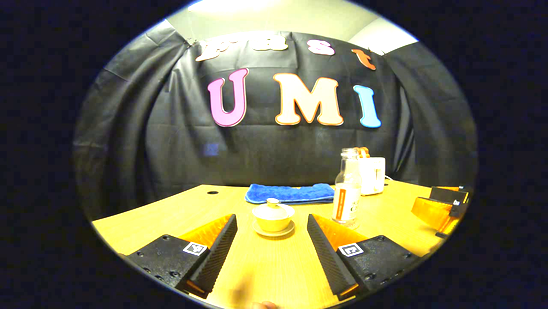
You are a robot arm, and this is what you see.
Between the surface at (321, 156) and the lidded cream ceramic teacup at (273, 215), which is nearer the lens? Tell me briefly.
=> The lidded cream ceramic teacup at (273, 215), it seems.
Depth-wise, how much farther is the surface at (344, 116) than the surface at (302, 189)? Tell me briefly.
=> Just about 0.088 metres.
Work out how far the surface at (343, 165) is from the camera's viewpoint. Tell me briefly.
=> Somewhere near 0.263 metres.
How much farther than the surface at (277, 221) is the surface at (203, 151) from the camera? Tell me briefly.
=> It's 0.415 metres deeper.
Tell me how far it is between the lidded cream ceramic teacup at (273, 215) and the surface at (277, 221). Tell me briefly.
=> Around 0.016 metres, point to point.
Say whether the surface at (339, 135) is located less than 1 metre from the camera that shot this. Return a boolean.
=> True
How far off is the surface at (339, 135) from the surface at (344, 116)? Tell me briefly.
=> approx 0.119 metres
